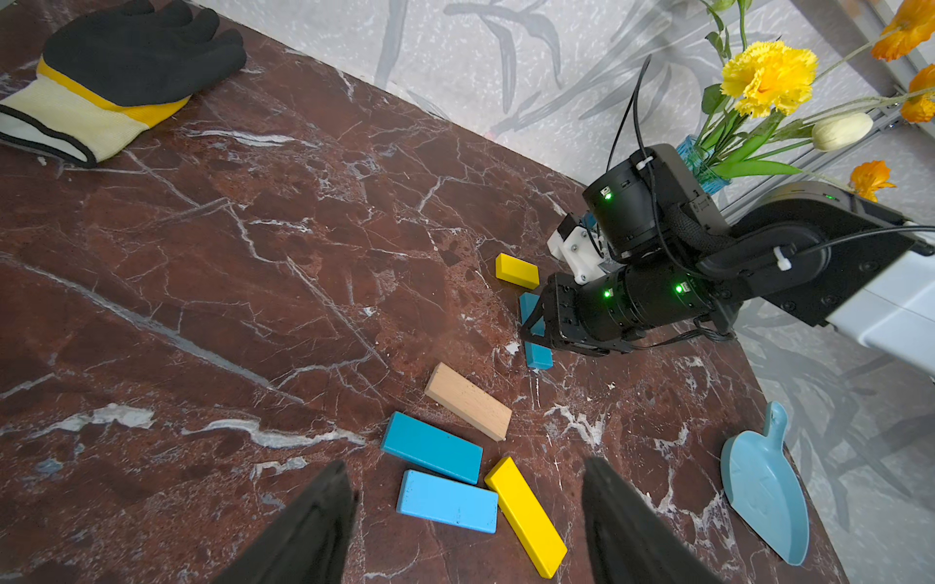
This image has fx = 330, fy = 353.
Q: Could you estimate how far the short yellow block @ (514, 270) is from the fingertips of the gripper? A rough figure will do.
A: Approximately 36 centimeters
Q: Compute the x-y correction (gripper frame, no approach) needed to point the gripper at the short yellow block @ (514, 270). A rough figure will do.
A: Right 7 centimeters, down 9 centimeters
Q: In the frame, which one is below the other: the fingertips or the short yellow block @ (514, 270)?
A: The fingertips
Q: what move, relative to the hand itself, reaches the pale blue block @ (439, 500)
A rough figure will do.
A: Left 2 centimeters, down 18 centimeters, forward 11 centimeters
